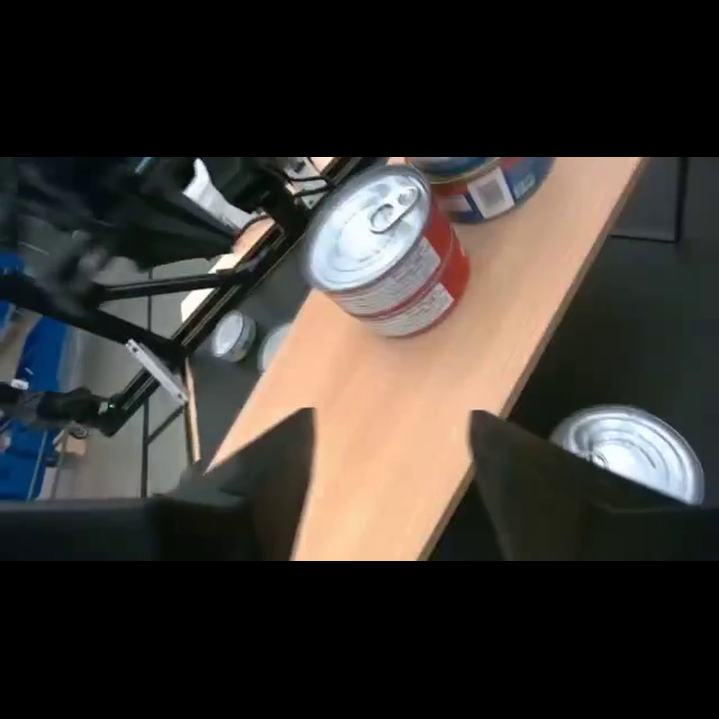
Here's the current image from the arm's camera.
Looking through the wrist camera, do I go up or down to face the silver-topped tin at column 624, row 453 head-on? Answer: down
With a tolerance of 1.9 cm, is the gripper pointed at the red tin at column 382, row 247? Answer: no
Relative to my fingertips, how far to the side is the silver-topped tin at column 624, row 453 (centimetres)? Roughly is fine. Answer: right: 17 cm
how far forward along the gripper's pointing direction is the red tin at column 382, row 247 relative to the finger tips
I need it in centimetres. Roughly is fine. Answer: 11 cm
